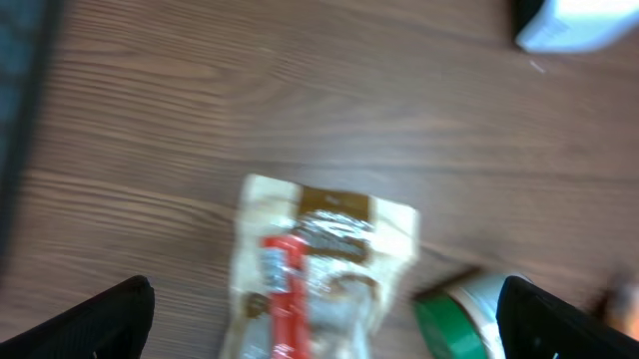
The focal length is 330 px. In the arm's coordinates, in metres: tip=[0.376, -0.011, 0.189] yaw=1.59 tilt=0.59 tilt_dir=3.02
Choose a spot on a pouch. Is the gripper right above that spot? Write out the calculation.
Pouch: pixel (319, 269)
Where the gripper would land: (299, 248)
Error right in the picture: about 0.017 m
Error up in the picture: about -0.017 m
Picture right, in the arm's axes = (cos(yaw), sin(yaw)) = (cos(1.59), sin(1.59)) = (-0.019, 1.000)
Picture up, in the arm's axes = (-sin(yaw), cos(yaw)) = (-1.000, -0.019)
Move = error right * picture right + error up * picture up = 0.017 * (-0.019, 1.000) + (-0.017) * (-1.000, -0.019) = (0.017, 0.017) m
Target = tip + move = (0.376, -0.011) + (0.017, 0.017) = (0.393, 0.006) m
Distance to move = sqrt(0.017^2 + 0.017^2) = 0.024 m
Lined up (within 0.02 m)? 0.024 >= 0.02, so no
